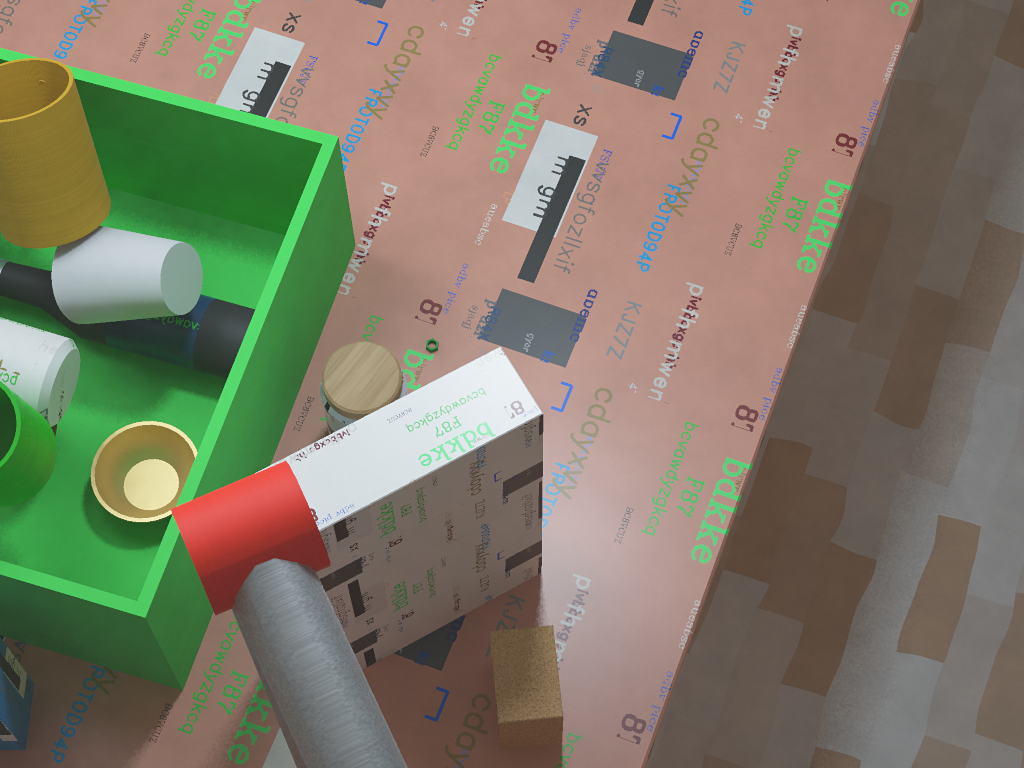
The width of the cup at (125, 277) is 7 cm.
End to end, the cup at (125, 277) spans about 11 cm.
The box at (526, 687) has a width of 5 cm.
